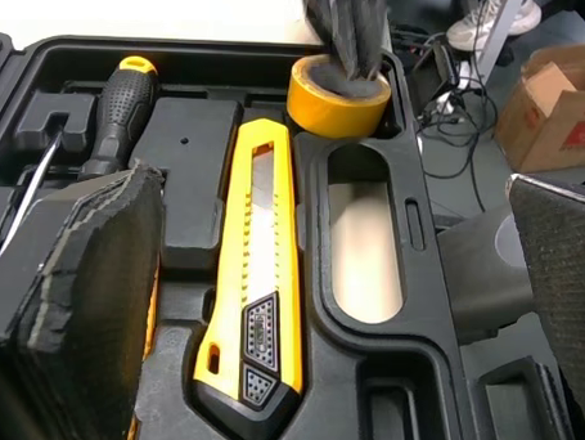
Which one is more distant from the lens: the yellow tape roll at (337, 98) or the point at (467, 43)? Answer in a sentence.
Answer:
The farther one is the point at (467, 43).
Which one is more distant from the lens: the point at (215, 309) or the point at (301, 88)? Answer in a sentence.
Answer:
The farther one is the point at (301, 88).
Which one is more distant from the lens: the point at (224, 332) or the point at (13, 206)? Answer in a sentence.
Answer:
The farther one is the point at (13, 206).
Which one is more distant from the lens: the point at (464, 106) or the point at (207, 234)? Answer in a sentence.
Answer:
The farther one is the point at (464, 106).
